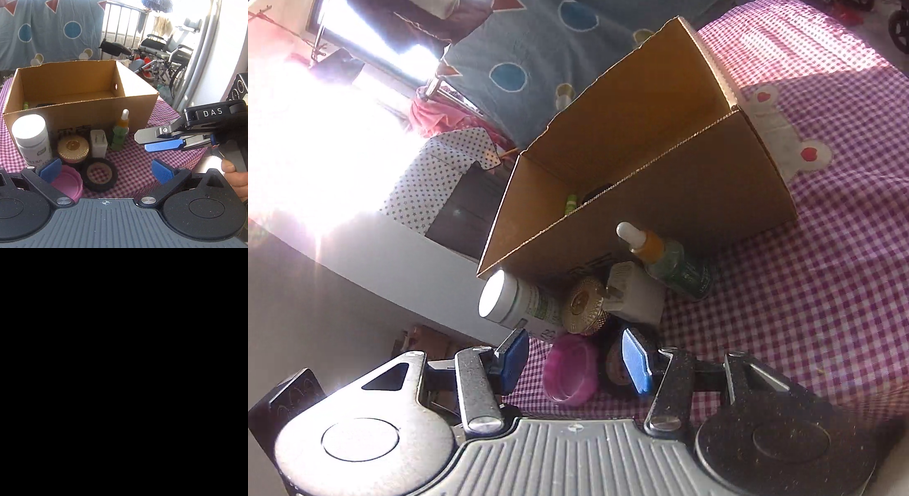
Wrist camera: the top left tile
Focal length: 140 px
[request] What is the distance between the camera and the blue cloth at x=30, y=32?
A) 164.7 cm
B) 103.4 cm
[reply] B
[request] Which is farther from the spot the photo was taken from, the pink lid at x=68, y=181 or the checked tablecloth at x=136, y=172?
A) the checked tablecloth
B) the pink lid
[reply] A
[request] Which of the white bottle at x=31, y=139 and the cardboard box at x=77, y=91 is at the greater distance from the camera?
A) the white bottle
B) the cardboard box
[reply] B
[request] Grasp planning: width of the black tape roll at x=99, y=173?
A) 6.2 cm
B) 26.7 cm
C) 12.8 cm
D) 3.0 cm
[reply] A
[request] For a two-finger grasp, how wide is the gold tin at x=73, y=148?
A) 5.1 cm
B) 2.8 cm
C) 1.5 cm
[reply] A
[request] Judging by the image, how wide do you think the white plug at x=98, y=143 is (cm)?
[reply] 2.8 cm
[request] Work out whether the green tube at x=25, y=105 or the black tape roll at x=99, y=173 is the more distant one.
A) the green tube
B) the black tape roll
[reply] A
